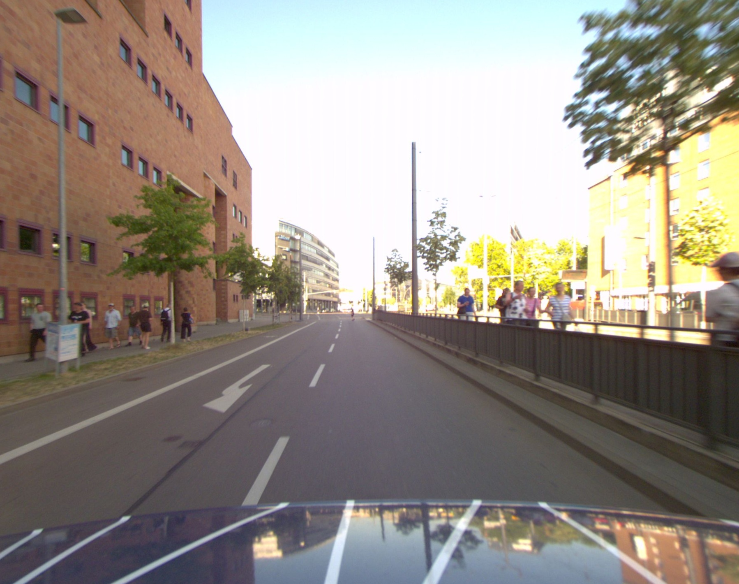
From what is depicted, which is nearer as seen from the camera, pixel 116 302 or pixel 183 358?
pixel 183 358

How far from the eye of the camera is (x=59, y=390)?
305 inches

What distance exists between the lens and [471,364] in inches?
338

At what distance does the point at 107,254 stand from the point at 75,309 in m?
4.03

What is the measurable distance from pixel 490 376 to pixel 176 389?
678 centimetres

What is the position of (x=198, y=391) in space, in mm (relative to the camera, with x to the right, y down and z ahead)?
(-3719, 2149, 7797)

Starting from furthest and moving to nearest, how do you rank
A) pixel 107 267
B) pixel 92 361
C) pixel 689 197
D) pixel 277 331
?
pixel 689 197, pixel 277 331, pixel 107 267, pixel 92 361

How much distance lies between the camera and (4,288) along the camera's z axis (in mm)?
9882

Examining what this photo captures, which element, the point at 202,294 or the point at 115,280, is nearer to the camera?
the point at 115,280

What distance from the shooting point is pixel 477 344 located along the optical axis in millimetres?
8615

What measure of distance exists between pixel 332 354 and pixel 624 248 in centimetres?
5158

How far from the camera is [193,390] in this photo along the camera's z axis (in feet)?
26.1

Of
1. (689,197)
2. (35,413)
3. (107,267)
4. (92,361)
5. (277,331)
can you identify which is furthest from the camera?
(689,197)

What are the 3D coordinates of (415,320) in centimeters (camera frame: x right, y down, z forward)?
(200, 133, 1684)

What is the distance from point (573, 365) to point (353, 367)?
246 inches

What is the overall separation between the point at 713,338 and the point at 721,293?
0.37 m

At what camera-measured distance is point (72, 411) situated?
6.38m

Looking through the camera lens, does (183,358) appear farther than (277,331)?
No

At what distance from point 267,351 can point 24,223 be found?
342 inches

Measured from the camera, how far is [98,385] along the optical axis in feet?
26.6

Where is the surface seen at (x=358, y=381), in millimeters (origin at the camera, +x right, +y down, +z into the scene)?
(-286, 2048, 8472)

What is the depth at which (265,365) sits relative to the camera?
11285 millimetres

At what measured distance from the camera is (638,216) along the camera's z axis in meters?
48.7
